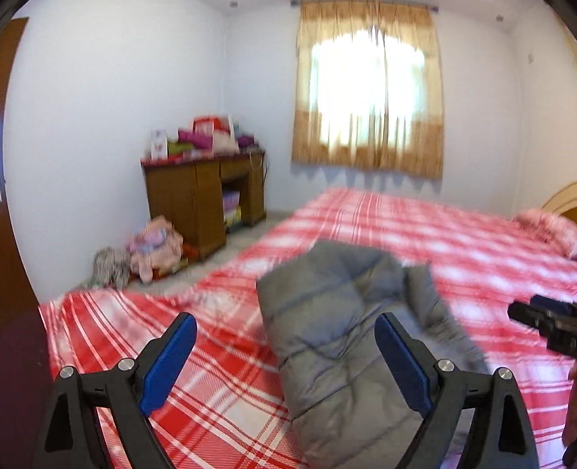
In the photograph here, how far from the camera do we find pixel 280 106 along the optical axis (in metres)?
2.162

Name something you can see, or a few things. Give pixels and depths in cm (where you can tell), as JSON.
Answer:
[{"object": "pink pillow", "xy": [554, 232]}, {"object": "wooden desk", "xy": [204, 200], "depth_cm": 160.5}, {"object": "curtained window", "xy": [367, 99]}, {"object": "folded grey puffer jacket", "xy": [340, 328], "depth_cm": 26.1}, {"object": "red-and-white plaid bed", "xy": [457, 259], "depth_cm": 56.1}]

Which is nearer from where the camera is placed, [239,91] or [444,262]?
[444,262]

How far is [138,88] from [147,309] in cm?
182.5

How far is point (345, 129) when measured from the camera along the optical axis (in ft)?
6.659

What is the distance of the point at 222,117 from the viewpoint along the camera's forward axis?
81.26 inches

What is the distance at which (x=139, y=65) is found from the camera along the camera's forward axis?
4.033ft

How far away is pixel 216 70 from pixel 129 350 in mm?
2720

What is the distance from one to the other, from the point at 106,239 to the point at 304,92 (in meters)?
2.118

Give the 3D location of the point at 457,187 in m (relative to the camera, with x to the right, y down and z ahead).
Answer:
(1.632, -0.471, 1.856)

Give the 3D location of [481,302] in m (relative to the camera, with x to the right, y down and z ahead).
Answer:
(0.410, 0.135, 0.368)

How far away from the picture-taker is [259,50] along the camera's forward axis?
2.000 m

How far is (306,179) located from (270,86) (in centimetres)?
106.1

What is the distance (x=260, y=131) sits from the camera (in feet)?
7.540

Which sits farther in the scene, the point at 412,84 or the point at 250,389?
the point at 412,84

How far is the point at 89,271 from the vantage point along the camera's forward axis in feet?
4.020

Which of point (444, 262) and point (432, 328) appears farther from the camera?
point (444, 262)

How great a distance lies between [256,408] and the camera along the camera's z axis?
0.672ft
